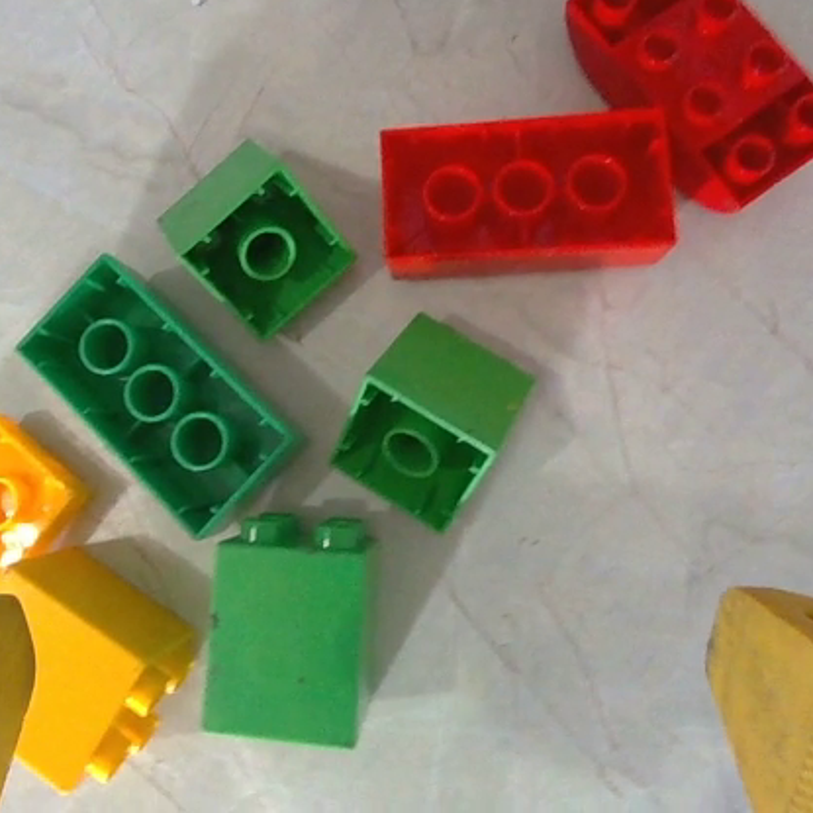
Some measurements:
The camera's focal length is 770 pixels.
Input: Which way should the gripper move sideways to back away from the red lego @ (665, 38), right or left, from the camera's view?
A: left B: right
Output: A
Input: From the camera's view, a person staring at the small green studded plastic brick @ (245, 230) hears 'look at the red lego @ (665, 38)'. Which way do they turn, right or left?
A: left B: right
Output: B
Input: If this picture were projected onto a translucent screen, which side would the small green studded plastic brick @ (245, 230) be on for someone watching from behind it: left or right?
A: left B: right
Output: B
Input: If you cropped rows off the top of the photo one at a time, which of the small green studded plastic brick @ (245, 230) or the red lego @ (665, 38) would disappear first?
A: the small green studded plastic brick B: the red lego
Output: B
